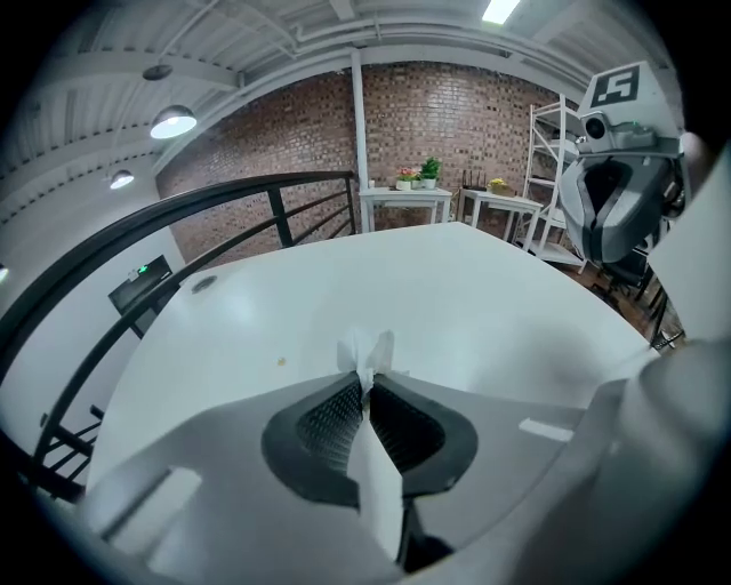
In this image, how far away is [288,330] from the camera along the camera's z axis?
18.8 cm

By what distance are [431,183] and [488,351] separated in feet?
5.622

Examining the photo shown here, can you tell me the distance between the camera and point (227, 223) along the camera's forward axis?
108.49 inches

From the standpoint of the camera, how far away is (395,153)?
1.798 m

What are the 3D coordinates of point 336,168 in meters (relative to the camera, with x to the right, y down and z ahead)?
(-0.396, -1.629, 2.023)

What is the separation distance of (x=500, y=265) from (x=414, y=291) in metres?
0.191

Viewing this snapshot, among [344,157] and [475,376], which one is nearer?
[475,376]

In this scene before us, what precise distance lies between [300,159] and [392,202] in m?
1.619

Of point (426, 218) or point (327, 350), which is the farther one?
point (426, 218)

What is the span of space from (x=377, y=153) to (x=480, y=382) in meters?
2.476

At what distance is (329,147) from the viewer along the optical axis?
186.9 cm

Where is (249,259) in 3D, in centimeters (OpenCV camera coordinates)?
(-29.0, -7.5, 38.1)

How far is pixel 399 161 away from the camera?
1.851 m

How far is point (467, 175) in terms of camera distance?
5.762 feet

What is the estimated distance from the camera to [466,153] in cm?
162.0

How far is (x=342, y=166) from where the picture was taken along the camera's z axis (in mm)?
1998

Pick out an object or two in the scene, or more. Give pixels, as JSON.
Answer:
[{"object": "white crumpled tissue", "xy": [368, 352]}]
